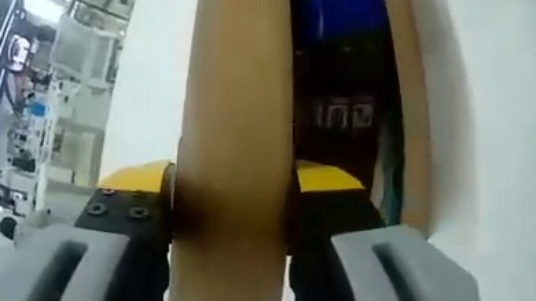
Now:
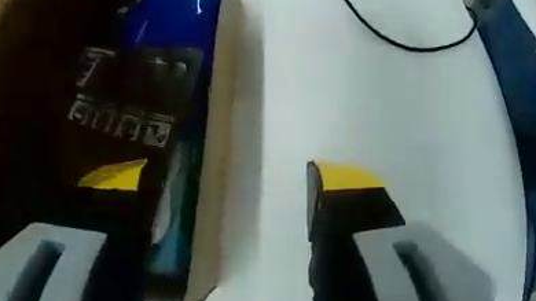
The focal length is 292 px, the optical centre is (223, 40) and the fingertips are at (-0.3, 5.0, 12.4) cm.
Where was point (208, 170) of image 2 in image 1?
[410, 133]
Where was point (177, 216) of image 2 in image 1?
[391, 182]
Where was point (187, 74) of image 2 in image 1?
[374, 49]
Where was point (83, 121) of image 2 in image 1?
[298, 122]
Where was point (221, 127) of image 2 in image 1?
[416, 86]
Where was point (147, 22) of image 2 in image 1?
[323, 13]
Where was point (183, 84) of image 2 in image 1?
[375, 59]
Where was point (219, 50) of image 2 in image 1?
[392, 14]
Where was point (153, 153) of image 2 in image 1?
[362, 133]
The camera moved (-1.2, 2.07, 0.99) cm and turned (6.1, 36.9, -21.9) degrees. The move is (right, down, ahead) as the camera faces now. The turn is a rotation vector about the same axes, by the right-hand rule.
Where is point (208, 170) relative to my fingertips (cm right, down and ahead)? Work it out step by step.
Match in image 1: (410, 133)
Lens distortion: too large to triangulate
Depth by eye ≈ 15.6 cm
Right of the camera ≈ -0.9 cm
Down from the camera ≈ 7.5 cm
From the fingertips = (right, down, depth) − fingertips = (-0.9, 7.5, 15.6) − (-0.3, 5.0, 12.4) = (-0.6, 2.5, 3.2) cm
Between the fingers? no
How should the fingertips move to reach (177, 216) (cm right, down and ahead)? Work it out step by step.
Match in image 1: (391, 182)
Lens distortion: too large to triangulate
Depth by eye ≈ 14.2 cm
Right of the camera ≈ -2.6 cm
Down from the camera ≈ 10.0 cm
From the fingertips = (right, down, depth) − fingertips = (-2.6, 10.0, 14.2) − (-0.3, 5.0, 12.4) = (-2.3, 5.0, 1.8) cm
Between the fingers? no
